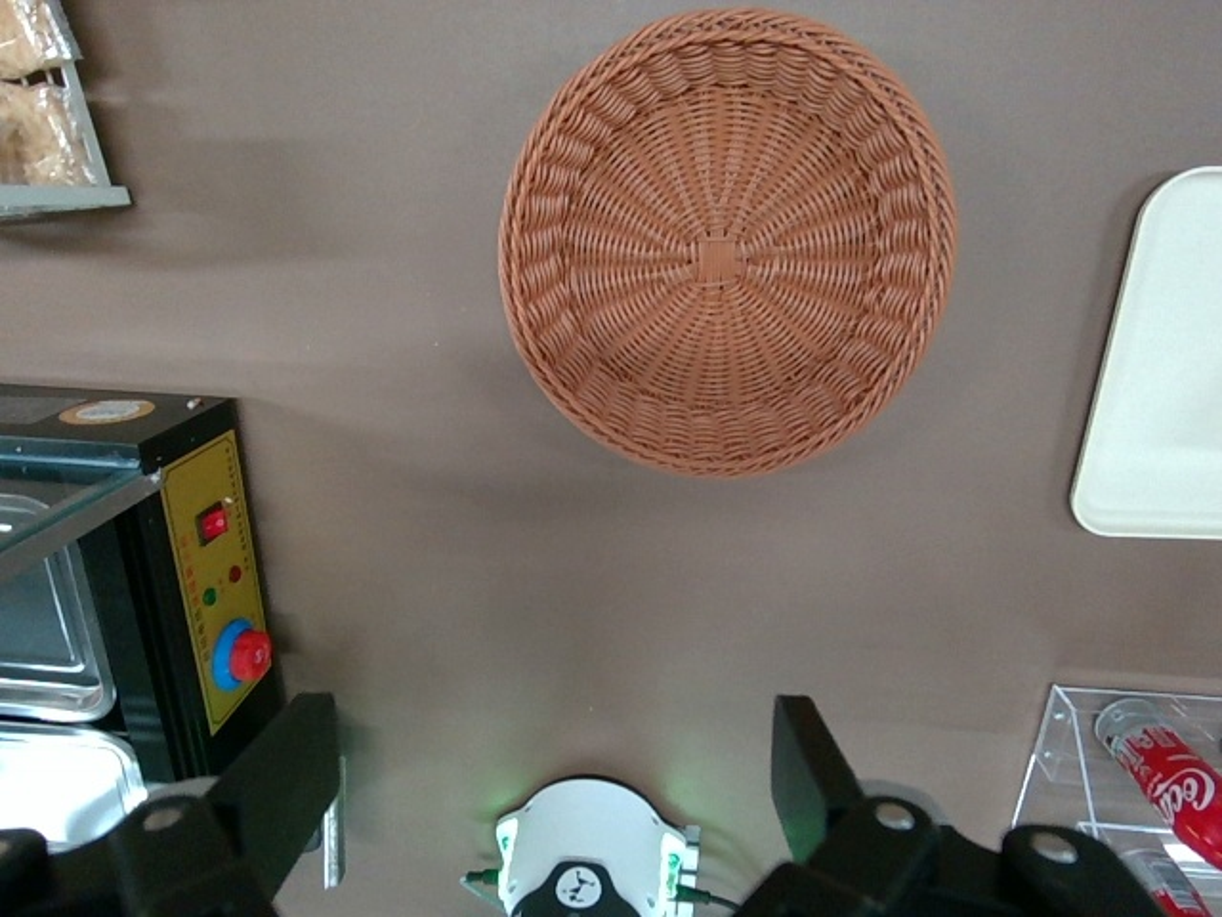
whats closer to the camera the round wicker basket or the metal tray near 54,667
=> the round wicker basket
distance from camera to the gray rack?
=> 49.1 centimeters
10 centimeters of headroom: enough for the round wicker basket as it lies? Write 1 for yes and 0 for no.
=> 1
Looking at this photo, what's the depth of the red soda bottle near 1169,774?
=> 55.8 centimeters
